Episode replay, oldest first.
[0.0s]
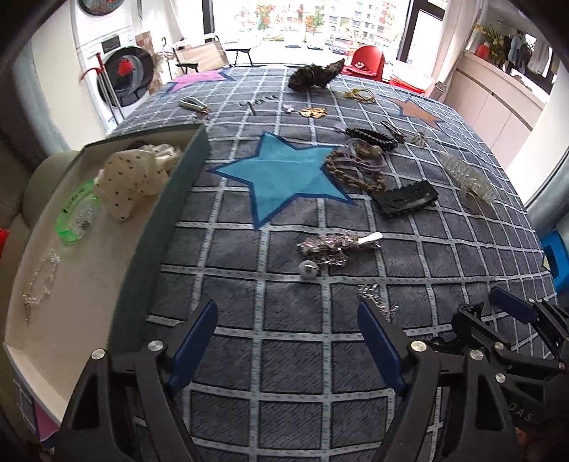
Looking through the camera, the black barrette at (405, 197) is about 18.2 centimeters away.
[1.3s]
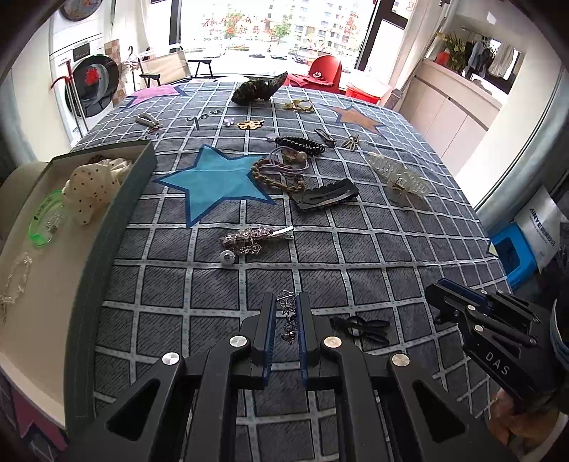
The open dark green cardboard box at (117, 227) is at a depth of 15.5 centimeters.
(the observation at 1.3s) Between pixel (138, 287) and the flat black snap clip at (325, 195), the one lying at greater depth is the flat black snap clip at (325, 195).
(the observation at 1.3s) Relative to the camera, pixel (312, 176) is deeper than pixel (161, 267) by 8.9 centimeters.
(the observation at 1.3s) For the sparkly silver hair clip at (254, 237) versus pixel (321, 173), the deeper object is pixel (321, 173).
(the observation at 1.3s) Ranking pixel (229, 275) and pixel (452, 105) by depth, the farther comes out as pixel (452, 105).
